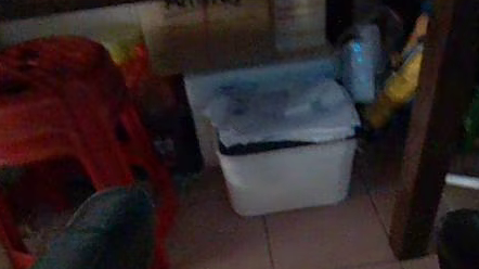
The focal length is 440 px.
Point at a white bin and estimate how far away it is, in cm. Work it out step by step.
Pixel: (303, 176)
Opposite edges: (226, 185), (350, 171)
Size in the image = sqrt((350 - 226)^2 + (185 - 171)^2) = 125 px
True size: about 29.7 cm
Distance = focal length * true size / size in the image = 440 * 29.7 / 125 = 104.5 cm
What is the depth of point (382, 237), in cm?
104.0
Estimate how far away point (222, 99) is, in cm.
104.8
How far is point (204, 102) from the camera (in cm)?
112.1
